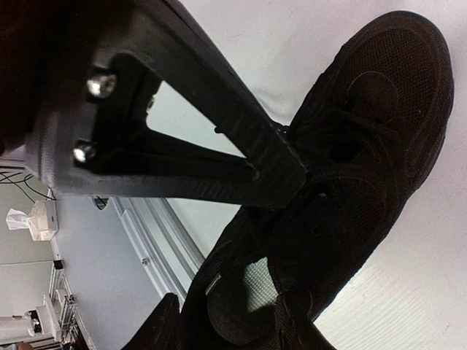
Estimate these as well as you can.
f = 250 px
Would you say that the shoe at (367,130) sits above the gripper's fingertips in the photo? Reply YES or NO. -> YES.
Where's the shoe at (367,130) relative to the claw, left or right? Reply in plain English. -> With respect to the fingers, the shoe at (367,130) is located on the right.
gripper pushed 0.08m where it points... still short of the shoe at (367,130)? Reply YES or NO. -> NO
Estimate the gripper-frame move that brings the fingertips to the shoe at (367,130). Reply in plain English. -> Using the gripper's own axes, the move from the fingertips to the shoe at (367,130) is 0.065m to the right, 0.059m up and 0.045m forward.
